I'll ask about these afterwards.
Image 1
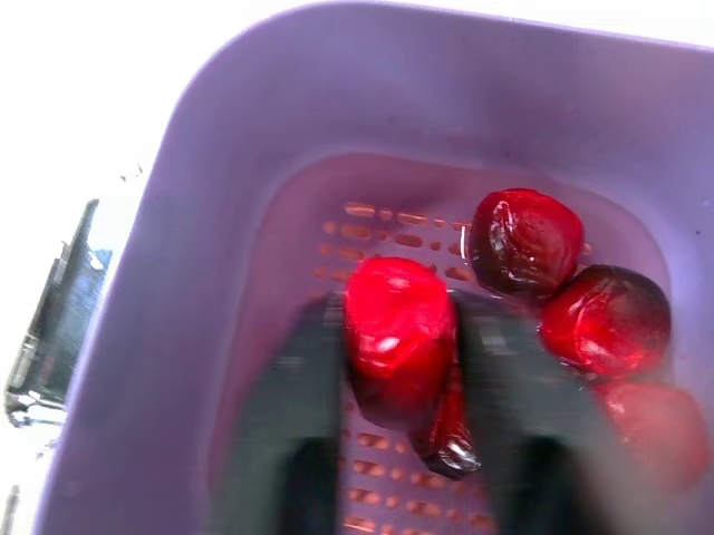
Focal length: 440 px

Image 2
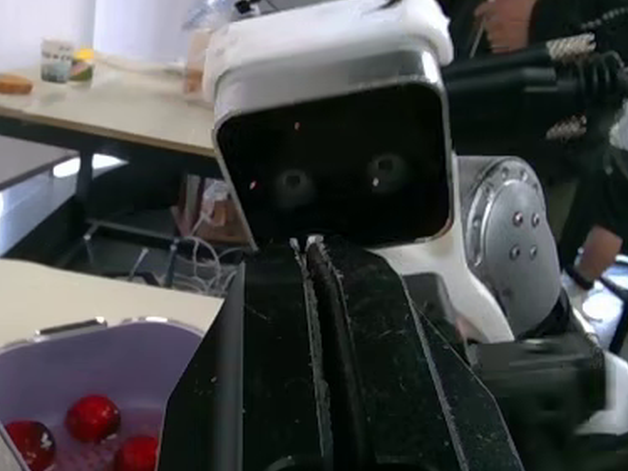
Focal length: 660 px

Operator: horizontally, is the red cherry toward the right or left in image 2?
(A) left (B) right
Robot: (A) left
